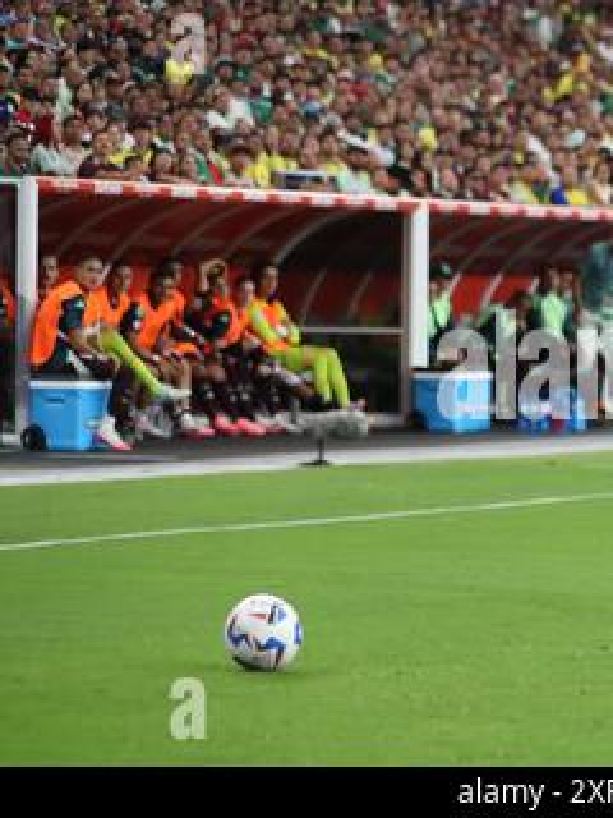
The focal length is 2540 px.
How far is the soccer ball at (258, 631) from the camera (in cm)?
975.0
